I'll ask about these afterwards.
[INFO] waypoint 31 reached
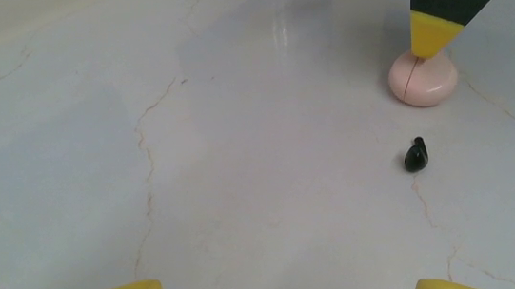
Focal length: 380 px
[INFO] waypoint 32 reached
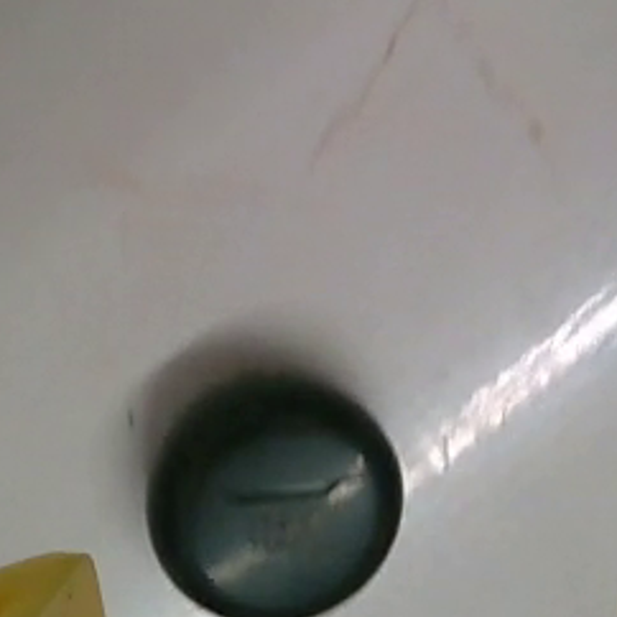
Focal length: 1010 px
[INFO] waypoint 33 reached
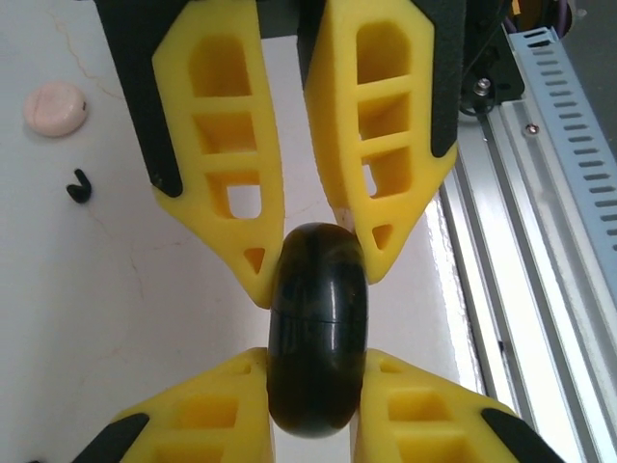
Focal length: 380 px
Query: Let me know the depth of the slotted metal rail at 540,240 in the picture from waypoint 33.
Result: Roughly 10.2in from the viewpoint.
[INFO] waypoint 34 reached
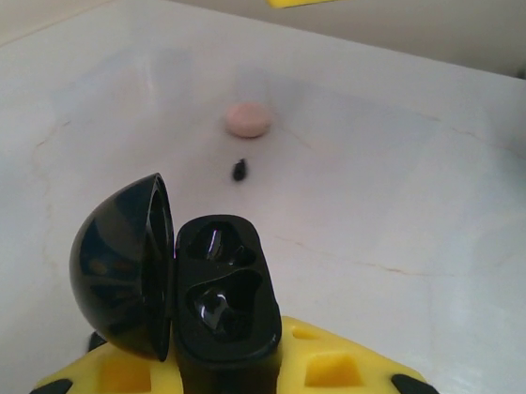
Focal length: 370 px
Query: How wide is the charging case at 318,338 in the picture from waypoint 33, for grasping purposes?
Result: My estimate is 0.8in.
